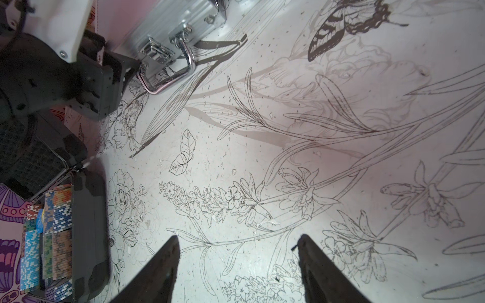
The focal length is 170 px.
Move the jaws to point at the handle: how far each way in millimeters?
Before approaching the handle, the arm must first move 73 mm to the left and 72 mm up.
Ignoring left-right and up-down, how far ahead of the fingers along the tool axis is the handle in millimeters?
Along the tool axis, the handle sits beyond the tool tip by 195 mm.
